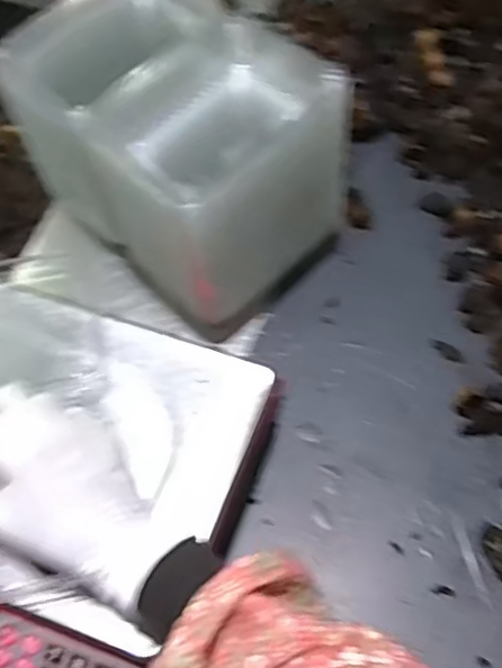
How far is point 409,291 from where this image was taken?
0.66m

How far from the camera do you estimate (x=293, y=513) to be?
0.55 metres

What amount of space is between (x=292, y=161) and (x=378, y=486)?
0.27 metres

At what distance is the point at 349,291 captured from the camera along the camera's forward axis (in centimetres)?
66.1

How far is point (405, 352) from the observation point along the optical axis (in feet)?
2.06

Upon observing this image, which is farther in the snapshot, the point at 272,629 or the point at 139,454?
the point at 139,454

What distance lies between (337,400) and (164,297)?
0.19 m

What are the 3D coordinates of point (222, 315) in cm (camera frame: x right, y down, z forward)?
(-2.5, -1.5, 60.8)

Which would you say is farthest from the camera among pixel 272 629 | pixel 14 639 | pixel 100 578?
pixel 14 639

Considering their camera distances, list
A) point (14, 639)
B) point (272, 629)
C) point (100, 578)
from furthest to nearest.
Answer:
point (14, 639) → point (100, 578) → point (272, 629)

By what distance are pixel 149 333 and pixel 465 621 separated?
327mm

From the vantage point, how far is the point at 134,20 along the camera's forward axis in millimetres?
634

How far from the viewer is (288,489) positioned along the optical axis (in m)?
0.56

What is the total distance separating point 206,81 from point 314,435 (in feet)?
1.06

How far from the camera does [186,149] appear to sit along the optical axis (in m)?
0.56

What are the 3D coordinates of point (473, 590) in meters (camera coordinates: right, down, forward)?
(0.173, 0.200, 0.511)

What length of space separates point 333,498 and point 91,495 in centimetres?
25.4

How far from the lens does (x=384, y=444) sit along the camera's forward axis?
0.58m

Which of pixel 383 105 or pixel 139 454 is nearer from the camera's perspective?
pixel 139 454

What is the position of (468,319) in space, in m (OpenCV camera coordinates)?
(0.202, -0.012, 0.632)

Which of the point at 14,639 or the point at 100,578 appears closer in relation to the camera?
the point at 100,578

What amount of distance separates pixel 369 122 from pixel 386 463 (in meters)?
0.37

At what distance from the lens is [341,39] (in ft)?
2.53
